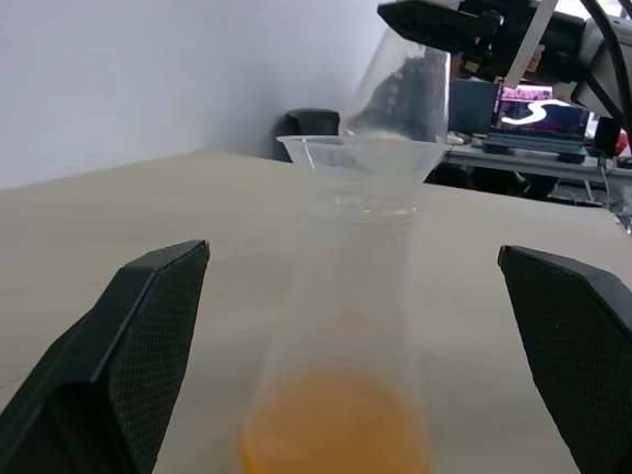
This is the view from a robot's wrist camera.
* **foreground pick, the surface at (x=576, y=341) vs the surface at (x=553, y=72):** surface at (x=576, y=341)
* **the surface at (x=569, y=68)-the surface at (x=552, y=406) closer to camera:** surface at (x=552, y=406)
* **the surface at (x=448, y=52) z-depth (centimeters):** 26.8
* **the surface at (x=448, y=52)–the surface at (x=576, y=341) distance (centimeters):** 24.2
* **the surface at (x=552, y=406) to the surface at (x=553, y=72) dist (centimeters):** 24.9
